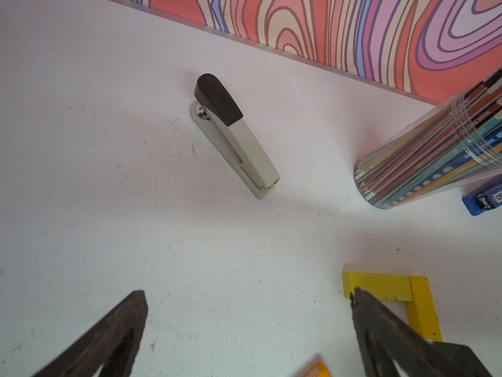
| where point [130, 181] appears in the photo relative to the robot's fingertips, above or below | above |
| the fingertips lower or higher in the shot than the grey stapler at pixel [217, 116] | lower |
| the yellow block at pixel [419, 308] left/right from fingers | right by 21 cm |
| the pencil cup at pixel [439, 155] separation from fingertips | 24 cm |
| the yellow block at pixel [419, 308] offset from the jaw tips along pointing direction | 11 cm |
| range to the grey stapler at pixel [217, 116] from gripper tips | 19 cm |
